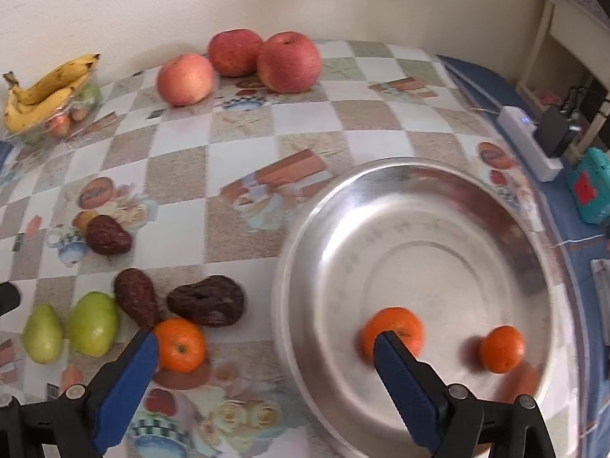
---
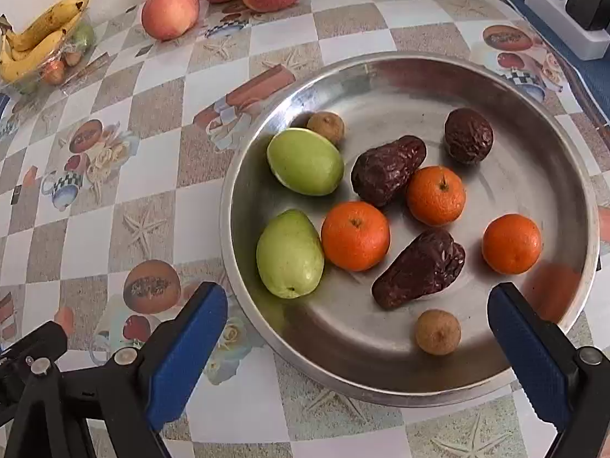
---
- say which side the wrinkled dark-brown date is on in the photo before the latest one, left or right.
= left
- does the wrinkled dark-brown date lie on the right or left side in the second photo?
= right
